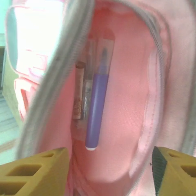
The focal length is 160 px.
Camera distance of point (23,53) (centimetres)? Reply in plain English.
Point (23,53) sits 28 centimetres from the camera.
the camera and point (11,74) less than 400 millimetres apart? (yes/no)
No.
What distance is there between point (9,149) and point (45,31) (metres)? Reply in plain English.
The 3D distance between point (9,149) and point (45,31) comes to 0.65 metres.
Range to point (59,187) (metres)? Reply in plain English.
Point (59,187) lies at roughly 0.08 metres from the camera.
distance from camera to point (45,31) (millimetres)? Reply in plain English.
The depth of point (45,31) is 226 millimetres.
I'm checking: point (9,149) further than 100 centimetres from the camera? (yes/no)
No.
